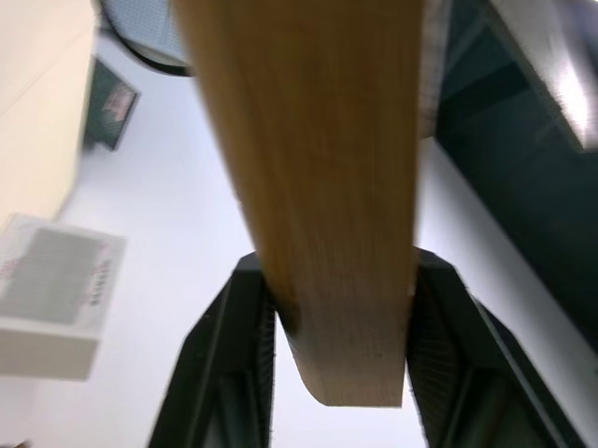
Operator: Which is at less depth: the point at (359,304) or the point at (99,308)?
1: the point at (99,308)
2: the point at (359,304)
Robot: 2
Operator: What's the difference between how far the point at (33,279) is and how far the point at (377,342) is from the camera?
1: 26 cm
2: 38 cm
3: 13 cm
4: 19 cm
Robot: 2
Operator: The point at (86,278) and the point at (359,304): distance?
1: 14 cm
2: 52 cm
3: 27 cm
4: 8 cm
Robot: 2
Operator: Depth of the point at (86,278) from the viewer?
1: 153 cm
2: 72 cm
3: 49 cm
4: 105 cm
Robot: 3
Operator: Has the point at (92,343) got more than 30 cm of space between it and the camera?
1: Yes
2: No
Robot: 1
Operator: Estimate the true distance between the point at (403,304) and the point at (92,343).
1: 23 cm
2: 49 cm
3: 228 cm
4: 106 cm
Robot: 2
